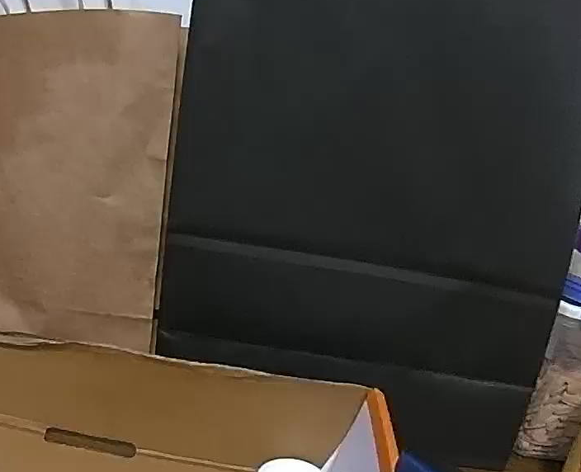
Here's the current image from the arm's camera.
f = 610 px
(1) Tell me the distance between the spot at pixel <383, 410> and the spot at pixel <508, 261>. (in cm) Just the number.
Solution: 12.6
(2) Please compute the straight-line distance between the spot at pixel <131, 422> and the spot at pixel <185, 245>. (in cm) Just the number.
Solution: 11.3
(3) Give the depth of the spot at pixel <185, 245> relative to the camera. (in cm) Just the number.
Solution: 37.4
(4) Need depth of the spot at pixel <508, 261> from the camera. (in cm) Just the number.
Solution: 36.4
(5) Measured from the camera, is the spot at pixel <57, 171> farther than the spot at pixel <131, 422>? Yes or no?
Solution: yes
